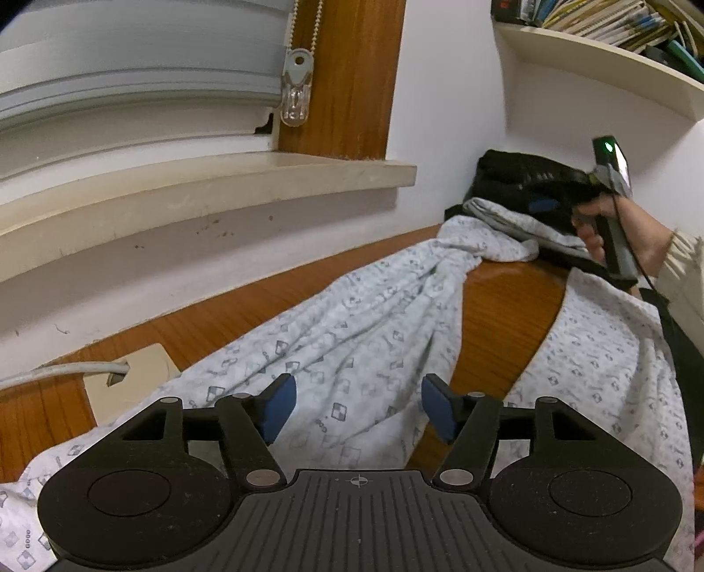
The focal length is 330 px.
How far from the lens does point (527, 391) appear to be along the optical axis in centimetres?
20.1

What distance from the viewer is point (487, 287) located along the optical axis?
0.350 meters

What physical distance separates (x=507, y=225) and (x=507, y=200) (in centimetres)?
6.3

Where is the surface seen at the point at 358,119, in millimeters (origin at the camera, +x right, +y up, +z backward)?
(-2, 190, -306)

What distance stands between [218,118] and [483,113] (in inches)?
21.40

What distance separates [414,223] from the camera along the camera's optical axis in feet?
1.664

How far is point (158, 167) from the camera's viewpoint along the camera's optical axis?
23.1 cm

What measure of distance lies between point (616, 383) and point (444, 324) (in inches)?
6.67

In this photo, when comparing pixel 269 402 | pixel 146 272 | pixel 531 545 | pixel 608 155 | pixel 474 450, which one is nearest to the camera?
pixel 531 545

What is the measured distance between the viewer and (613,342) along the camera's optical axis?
0.274 meters

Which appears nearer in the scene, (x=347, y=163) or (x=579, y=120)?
(x=347, y=163)

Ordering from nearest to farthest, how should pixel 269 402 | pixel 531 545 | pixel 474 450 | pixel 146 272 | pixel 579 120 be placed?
pixel 531 545 → pixel 474 450 → pixel 269 402 → pixel 146 272 → pixel 579 120

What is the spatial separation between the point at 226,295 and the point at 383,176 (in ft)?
0.670

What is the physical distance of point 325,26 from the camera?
25.3 cm

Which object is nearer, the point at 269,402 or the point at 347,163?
the point at 269,402

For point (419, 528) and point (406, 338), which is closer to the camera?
point (419, 528)

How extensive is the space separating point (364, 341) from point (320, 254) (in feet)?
0.532

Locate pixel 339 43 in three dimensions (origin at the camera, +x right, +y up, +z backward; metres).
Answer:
(-0.022, 0.263, -0.260)

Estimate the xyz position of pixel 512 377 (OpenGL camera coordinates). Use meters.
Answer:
(0.113, -0.057, -0.220)

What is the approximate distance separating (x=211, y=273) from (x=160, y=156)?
13.6 centimetres

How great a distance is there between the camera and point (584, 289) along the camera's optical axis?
0.386 m

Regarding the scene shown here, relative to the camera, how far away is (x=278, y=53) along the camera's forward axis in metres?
0.270

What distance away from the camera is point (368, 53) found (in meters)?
0.268
